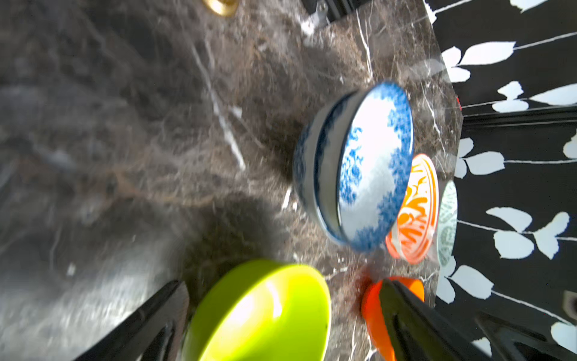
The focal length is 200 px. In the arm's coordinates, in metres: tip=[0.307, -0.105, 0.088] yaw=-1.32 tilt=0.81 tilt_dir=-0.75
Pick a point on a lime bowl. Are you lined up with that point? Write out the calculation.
Lime bowl: pixel (263, 313)
Going straight down, the gripper lands at: (217, 242)
Error right in the picture ≈ 0.035 m
Error up in the picture ≈ -0.065 m
Picture right, in the arm's axes = (cos(yaw), sin(yaw)) = (cos(-1.32), sin(-1.32)) = (0.248, -0.969)
Picture up, in the arm's axes = (-sin(yaw), cos(yaw)) = (0.969, 0.248)
Move = error right * picture right + error up * picture up = 0.035 * (0.248, -0.969) + (-0.065) * (0.969, 0.248) = (-0.054, -0.050) m
Target = tip + move = (0.307, -0.105) + (-0.054, -0.050) = (0.253, -0.155) m
Length of the move = sqrt((-0.054)^2 + (-0.050)^2) = 0.074 m
Lined up (within 0.02 m)? 0.074 >= 0.02, so no
